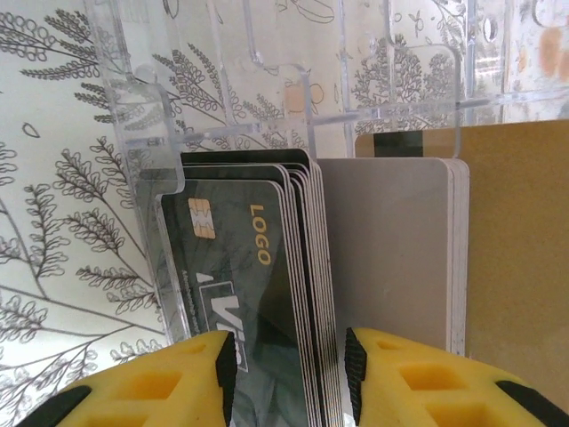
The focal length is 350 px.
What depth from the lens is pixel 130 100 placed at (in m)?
0.10

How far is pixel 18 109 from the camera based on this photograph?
89mm

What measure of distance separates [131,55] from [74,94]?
2.0cm

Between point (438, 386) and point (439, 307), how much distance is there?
0.058ft

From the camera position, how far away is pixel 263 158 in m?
0.08

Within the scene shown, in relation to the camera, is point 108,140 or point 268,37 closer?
point 108,140

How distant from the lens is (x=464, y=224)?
80 mm

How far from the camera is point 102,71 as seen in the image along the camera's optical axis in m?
0.10

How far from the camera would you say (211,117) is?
0.12 meters

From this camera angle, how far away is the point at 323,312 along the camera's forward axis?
8.7 cm

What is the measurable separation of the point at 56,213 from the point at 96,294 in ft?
0.09

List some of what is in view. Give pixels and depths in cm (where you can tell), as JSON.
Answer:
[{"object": "clear plastic box", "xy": [222, 89]}, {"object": "dark plastic credit cards", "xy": [258, 267], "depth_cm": 8.6}]

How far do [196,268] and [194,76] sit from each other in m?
0.06

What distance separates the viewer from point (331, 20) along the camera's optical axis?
0.14 metres

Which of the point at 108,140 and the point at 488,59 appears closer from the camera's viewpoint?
the point at 108,140

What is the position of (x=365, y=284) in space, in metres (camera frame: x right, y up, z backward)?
(0.021, -0.019, -0.094)

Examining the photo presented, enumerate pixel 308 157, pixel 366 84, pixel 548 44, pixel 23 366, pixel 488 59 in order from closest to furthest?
pixel 308 157, pixel 23 366, pixel 366 84, pixel 488 59, pixel 548 44

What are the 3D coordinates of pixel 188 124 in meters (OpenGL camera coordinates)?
(-0.033, 0.029, -0.116)
